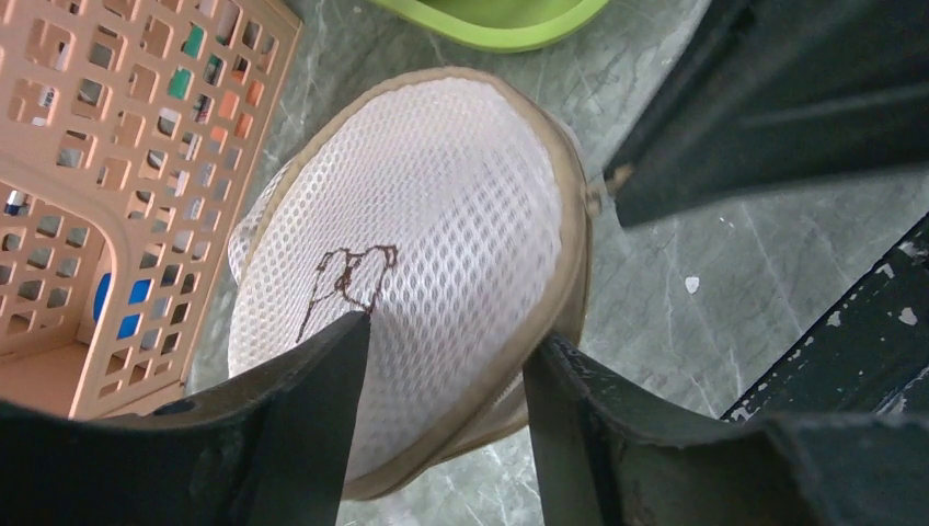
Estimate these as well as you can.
The distance from the camera to the laundry bag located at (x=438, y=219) is 149 mm.
The lateral offset of the laundry bag from the gripper fingertips is 2 mm to the left.
